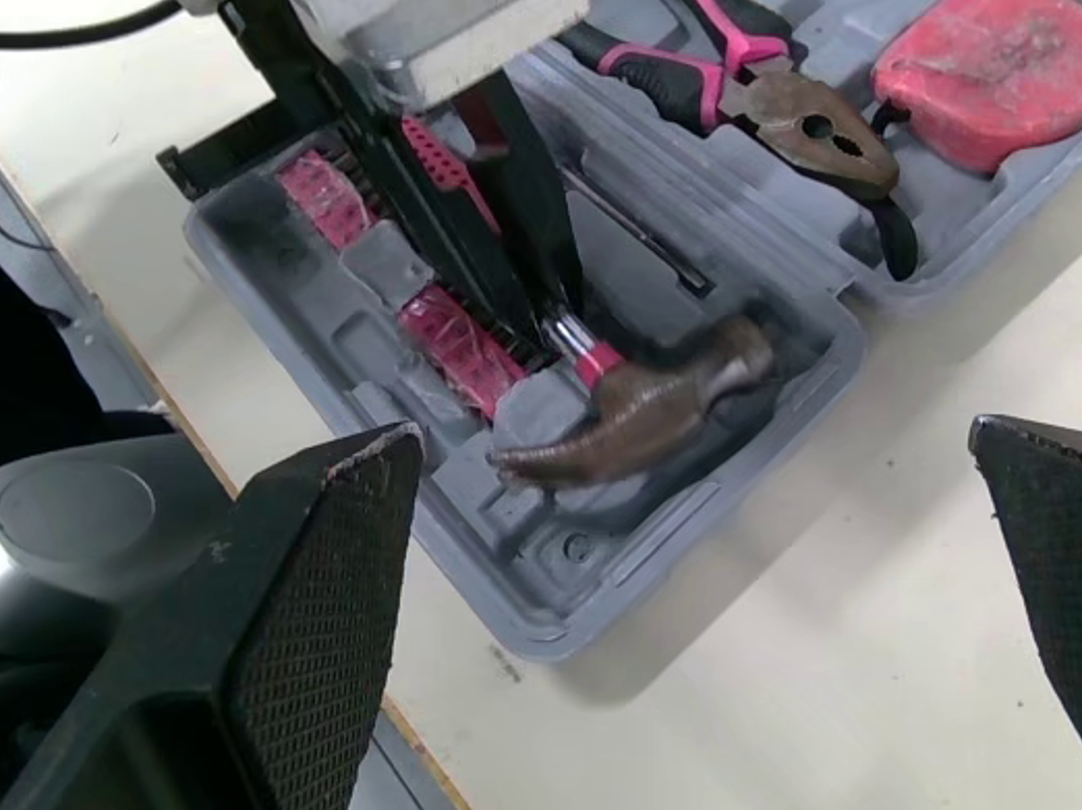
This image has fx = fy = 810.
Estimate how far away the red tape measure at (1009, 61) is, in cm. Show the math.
Real size: about 5.8 cm
Endpoints: (926, 145), (1070, 1)
Apparent size = sqrt((1070 - 926)^2 + (145 - 1)^2) = 204 px
Depth = focal length * real size / apparent size = 810 * 5.8 / 204 = 23.0 cm
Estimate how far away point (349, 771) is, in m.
0.075
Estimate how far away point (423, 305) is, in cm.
23.8
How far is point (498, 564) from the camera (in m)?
0.208
